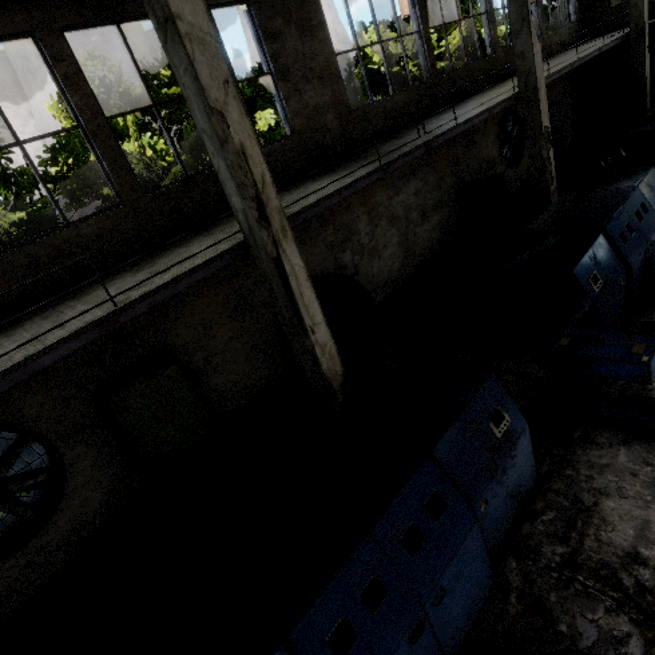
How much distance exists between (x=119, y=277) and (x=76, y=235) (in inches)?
40.5

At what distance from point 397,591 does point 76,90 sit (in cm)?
794

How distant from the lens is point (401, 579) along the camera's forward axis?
398 centimetres

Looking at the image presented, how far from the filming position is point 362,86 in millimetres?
23262

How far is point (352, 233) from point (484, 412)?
6.75 metres

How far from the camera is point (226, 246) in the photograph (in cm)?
589

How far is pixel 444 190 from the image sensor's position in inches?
526

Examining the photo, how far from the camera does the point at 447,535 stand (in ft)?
14.2

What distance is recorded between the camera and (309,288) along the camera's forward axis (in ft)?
20.2

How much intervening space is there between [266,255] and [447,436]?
3.19 meters

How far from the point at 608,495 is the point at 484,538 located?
180cm

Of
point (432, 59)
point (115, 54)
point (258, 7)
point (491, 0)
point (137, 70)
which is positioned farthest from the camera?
point (115, 54)

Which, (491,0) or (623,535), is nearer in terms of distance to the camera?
(623,535)

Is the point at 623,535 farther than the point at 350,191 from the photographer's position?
No

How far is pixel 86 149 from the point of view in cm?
1498

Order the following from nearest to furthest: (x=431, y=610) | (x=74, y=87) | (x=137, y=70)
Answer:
(x=431, y=610), (x=74, y=87), (x=137, y=70)

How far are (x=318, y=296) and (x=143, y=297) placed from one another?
4.53 m

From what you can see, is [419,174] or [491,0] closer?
[419,174]

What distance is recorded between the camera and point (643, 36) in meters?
15.8

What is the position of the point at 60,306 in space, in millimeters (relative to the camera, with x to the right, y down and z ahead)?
(-3837, -307, 6079)

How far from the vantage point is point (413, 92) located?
11.8m

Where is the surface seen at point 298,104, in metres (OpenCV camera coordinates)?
(-0.64, -4.92, 9.24)

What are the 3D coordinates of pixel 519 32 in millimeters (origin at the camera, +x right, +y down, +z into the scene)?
(4552, -7017, 9973)
